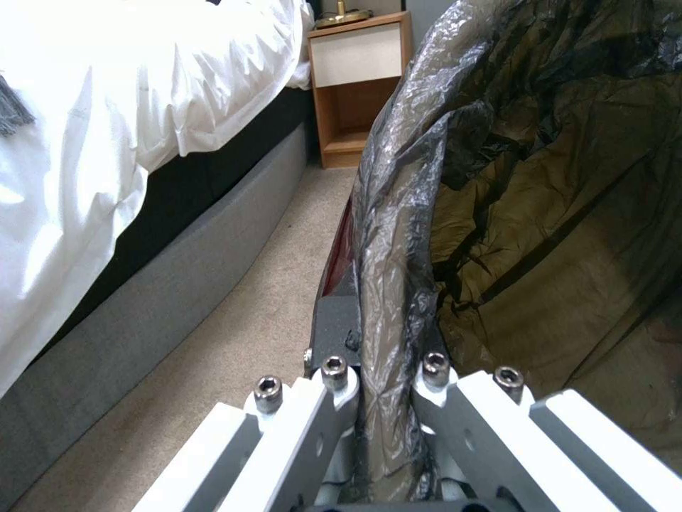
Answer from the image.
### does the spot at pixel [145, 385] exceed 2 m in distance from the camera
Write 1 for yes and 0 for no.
0

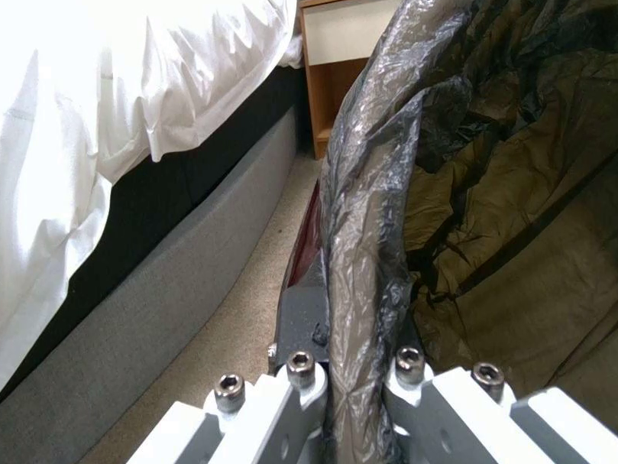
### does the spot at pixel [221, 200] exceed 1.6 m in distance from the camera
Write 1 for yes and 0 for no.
0

